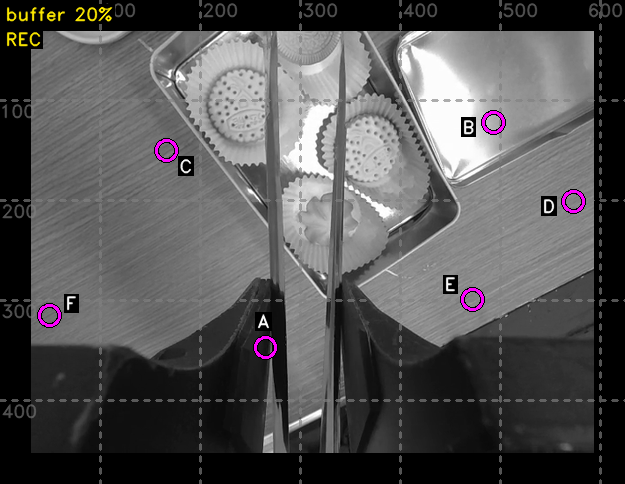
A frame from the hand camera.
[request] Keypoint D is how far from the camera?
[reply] Maybe 293 millimeters.
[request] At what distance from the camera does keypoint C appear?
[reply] I'd say 250 millimeters.
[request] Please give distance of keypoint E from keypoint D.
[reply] About 119 millimeters apart.
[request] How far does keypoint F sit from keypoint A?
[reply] roughly 266 millimeters
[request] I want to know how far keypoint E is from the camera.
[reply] Keypoint E sits about 315 millimeters away.
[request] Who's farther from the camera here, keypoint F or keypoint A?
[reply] Keypoint F.
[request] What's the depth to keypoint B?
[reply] It's 265 millimeters away.
